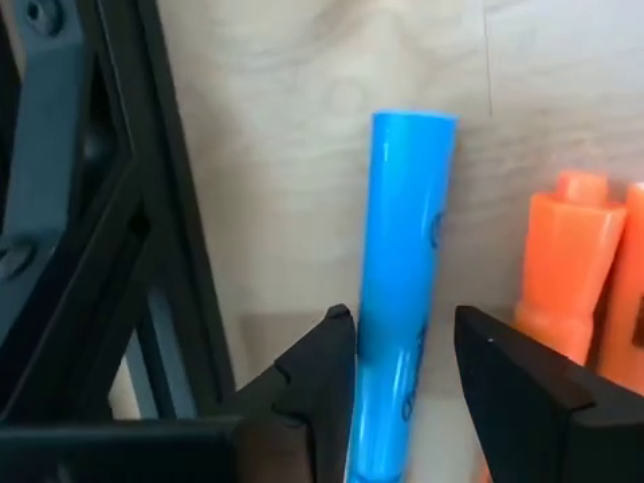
Question: What's the z-distance of the blue marker at (405, 255) from the camera? Report lengths in mm. Roughly is fine.
Answer: 93 millimeters

Question: I need the depth offset of the spot at (236, 361) relative to the orange marker at (565, 269), please. Report lengths in mm. Roughly is fine.
Answer: 63 millimeters

Question: Estimate the distance from the camera to the spot at (466, 213). Report lengths in mm. Roughly is fine.
Answer: 104 millimeters

Question: Between the spot at (369, 336) and the orange marker at (565, 269), how far is it? Report lengths in mm. Roughly is fine.
Answer: 45 millimeters

Question: what's the real distance the spot at (67, 223) to the blue marker at (405, 255)
Report lengths in mm. Roughly is fine.
Answer: 69 millimeters

Question: Which would the camera see as farther away: the spot at (451, 391) or the spot at (67, 223)?
Answer: The spot at (451, 391)

Question: What's the z-distance of the spot at (26, 183) from the camera? Report lengths in mm. Roughly is fine.
Answer: 97 millimeters

Question: What is the true 3D distance from the spot at (466, 213) to the spot at (26, 183)? Report lengths in mm. Roughly is fine.
Answer: 98 millimeters

